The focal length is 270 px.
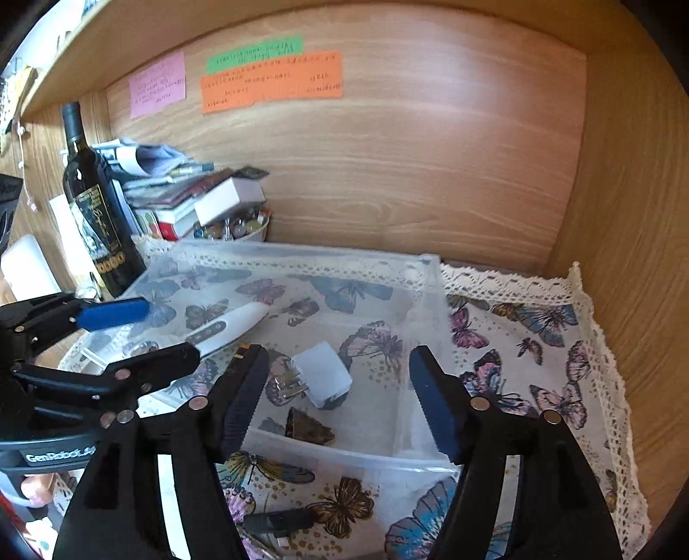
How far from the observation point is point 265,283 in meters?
0.30

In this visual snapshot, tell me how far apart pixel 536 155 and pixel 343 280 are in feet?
0.95

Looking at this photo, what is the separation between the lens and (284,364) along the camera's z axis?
0.21m

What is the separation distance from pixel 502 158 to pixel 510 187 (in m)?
0.04

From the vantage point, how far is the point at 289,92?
26.0 cm

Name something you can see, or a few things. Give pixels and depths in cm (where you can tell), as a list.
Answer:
- dark wine bottle (91, 206)
- small dark bell (308, 426): 17.0 cm
- white plug adapter (323, 372): 17.0 cm
- white box (228, 197): 29.1 cm
- clear plastic bin (431, 275)

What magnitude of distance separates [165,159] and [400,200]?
0.35m

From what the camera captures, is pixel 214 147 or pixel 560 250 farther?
pixel 214 147

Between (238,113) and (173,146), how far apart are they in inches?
5.51

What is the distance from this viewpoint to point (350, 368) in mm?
209

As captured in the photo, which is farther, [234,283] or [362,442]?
[234,283]

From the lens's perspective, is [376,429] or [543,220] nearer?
[376,429]

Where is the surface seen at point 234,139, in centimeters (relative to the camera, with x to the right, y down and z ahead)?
(-14.6, -20.5, 31.1)

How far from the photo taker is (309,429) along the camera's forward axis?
16.8cm

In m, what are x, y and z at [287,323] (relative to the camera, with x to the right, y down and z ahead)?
(-0.049, 0.037, 0.249)

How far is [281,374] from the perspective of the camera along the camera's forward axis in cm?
20.4

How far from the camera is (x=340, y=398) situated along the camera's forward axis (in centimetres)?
18.8

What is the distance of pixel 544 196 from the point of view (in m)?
0.26
